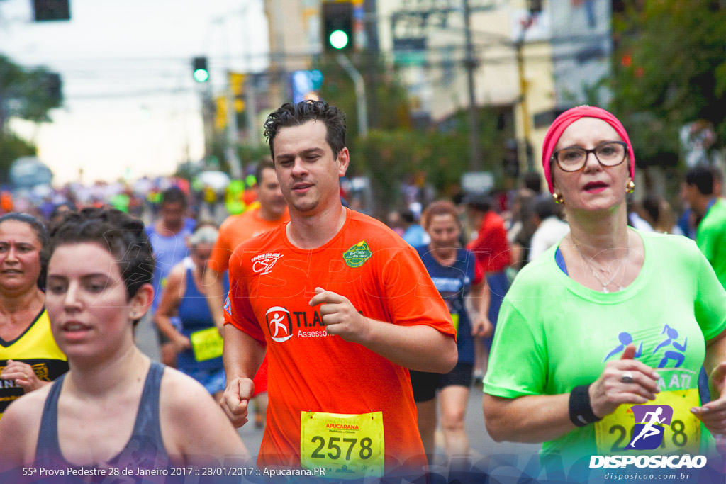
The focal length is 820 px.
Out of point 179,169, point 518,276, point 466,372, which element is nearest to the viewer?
point 518,276

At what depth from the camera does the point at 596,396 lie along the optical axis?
2.24 metres

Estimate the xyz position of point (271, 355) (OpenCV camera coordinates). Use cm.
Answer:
(-34, 41, 301)

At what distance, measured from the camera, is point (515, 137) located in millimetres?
38719

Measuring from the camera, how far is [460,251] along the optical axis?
5805mm

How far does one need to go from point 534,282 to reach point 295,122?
1049mm

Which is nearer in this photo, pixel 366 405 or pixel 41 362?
pixel 366 405

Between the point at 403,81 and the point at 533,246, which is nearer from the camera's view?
the point at 533,246

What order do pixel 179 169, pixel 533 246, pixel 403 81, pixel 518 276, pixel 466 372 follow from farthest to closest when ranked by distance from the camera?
pixel 179 169, pixel 403 81, pixel 533 246, pixel 466 372, pixel 518 276

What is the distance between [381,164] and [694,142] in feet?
49.6

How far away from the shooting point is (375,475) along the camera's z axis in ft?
9.27

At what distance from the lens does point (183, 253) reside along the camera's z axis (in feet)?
23.5

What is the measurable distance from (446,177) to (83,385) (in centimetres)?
3026

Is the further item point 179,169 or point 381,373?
point 179,169

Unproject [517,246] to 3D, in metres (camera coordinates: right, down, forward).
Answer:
(1.63, 0.04, 8.65)

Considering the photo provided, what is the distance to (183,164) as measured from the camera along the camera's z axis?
7488cm

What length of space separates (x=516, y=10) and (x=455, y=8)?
1960 centimetres

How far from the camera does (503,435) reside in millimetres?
2551

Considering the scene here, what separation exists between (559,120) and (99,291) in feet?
5.03

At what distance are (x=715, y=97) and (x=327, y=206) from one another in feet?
44.1

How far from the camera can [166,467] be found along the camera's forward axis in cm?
209

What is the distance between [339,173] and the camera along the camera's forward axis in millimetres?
3094

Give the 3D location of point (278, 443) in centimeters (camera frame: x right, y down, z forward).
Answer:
(-30, 72, 296)
